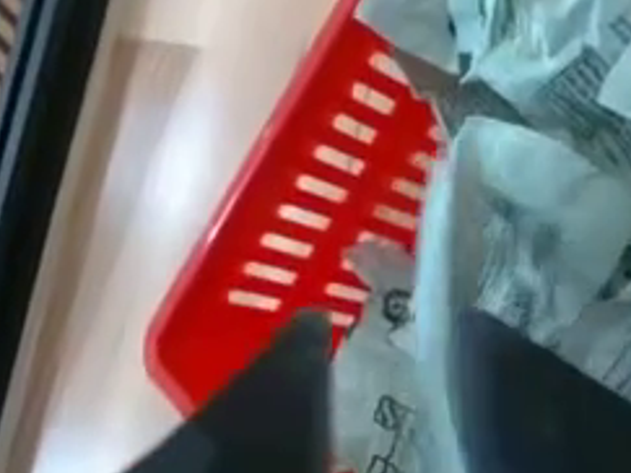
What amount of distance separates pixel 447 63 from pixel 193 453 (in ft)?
0.311

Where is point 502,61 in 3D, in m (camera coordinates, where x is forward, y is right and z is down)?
(0.136, 0.031, -0.029)

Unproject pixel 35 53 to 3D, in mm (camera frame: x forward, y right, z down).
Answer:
(274, -92, -60)

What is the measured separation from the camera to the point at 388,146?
0.574 ft

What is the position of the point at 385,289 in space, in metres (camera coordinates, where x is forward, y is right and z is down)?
(0.175, 0.014, 0.011)

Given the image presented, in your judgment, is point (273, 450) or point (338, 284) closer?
point (273, 450)

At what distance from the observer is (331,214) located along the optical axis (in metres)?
0.176

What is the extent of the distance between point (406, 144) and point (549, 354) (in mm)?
92

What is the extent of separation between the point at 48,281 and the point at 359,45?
16.6 cm

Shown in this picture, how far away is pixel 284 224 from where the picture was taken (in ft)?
0.560

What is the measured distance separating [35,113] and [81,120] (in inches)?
0.61

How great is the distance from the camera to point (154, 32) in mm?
268

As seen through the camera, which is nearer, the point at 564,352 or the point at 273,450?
the point at 273,450

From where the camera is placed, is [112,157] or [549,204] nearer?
[549,204]

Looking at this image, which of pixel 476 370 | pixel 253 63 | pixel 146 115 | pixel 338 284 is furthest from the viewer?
pixel 146 115

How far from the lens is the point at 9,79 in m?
0.277

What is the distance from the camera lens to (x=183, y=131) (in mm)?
254

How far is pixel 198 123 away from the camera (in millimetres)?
251

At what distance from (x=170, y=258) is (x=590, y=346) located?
141mm

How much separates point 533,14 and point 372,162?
0.166 feet

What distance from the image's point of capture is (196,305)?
0.554 feet

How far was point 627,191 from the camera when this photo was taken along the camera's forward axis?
0.137 metres

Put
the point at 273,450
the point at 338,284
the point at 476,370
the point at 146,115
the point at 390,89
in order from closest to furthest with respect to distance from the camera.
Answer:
the point at 273,450 < the point at 476,370 < the point at 390,89 < the point at 338,284 < the point at 146,115
